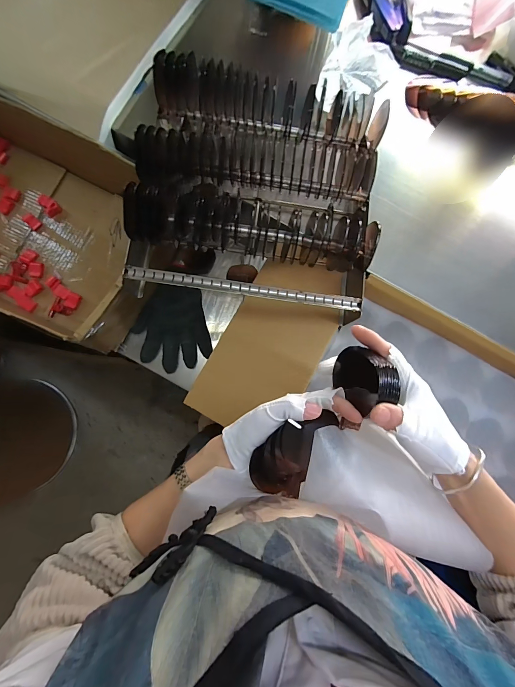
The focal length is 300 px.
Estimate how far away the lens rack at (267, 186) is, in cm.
40.7
